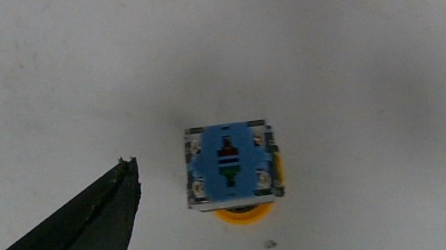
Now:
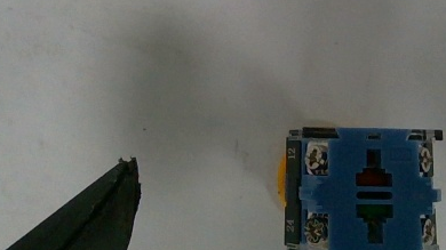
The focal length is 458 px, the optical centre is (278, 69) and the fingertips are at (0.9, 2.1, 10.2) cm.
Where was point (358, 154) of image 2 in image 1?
[218, 139]
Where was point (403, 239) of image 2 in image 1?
[247, 182]
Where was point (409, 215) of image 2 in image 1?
[250, 169]
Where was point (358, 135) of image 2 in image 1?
[216, 128]
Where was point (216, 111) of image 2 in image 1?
[158, 150]
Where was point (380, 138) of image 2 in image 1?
[230, 128]
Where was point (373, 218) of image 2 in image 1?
[229, 174]
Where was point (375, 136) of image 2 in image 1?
[226, 127]
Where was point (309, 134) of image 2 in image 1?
[189, 133]
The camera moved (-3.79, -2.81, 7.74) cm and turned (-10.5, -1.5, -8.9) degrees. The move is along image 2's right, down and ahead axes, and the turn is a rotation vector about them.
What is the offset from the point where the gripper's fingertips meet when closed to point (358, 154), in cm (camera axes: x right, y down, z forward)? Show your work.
Match in image 1: (218, 139)
Lens distortion: small
With the camera's turn undone = (218, 139) rotated by (10.5, 1.5, 8.9) degrees = (227, 46)
Shift in x = 227 - 358 = -131 px
Pixels from centre = 227 - 278 = -51 px
Depth = (focal length * move right - pixels from centre * move ahead) / shift = (458 * (-3.79) - (-51) * 7.74) / (-131) = (-1735.82 - (-394.74)) / (-131) = -1341.08 / (-131) = 10.2 cm
Right of the camera = (x - centre x) * depth / focal length = (358 - 278) * 10.2 / 458 = 1.8 cm
Down from the camera = (y - centre y) * depth / focal length = (154 - 69) * 10.2 / 458 = 1.9 cm
From the fingertips = (right, down, depth) - fingertips = (1.8, 1.9, 10.2) - (0.9, 2.1, 10.2) = (0.9, -0.2, 0.0) cm
If I closed now, would that point be between the fingertips? yes
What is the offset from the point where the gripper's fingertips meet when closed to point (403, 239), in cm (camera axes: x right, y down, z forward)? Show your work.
Match in image 1: (247, 182)
Lens distortion: small
With the camera's turn undone = (247, 182) rotated by (10.5, 1.5, 8.9) degrees = (249, 91)
Shift in x = 249 - 403 = -154 px
Pixels from centre = 249 - 278 = -29 px
Depth = (focal length * move right - pixels from centre * move ahead) / shift = (458 * (-3.79) - (-29) * 7.74) / (-154) = (-1735.82 - (-224.46)) / (-154) = -1511.36 / (-154) = 9.8 cm
Right of the camera = (x - centre x) * depth / focal length = (403 - 278) * 9.8 / 458 = 2.7 cm
Down from the camera = (y - centre y) * depth / focal length = (239 - 69) * 9.8 / 458 = 3.6 cm
From the fingertips = (right, down, depth) - fingertips = (2.7, 3.6, 9.8) - (0.9, 2.1, 10.2) = (1.8, 1.5, -0.4) cm
If I closed now, would that point be between the fingertips? maybe
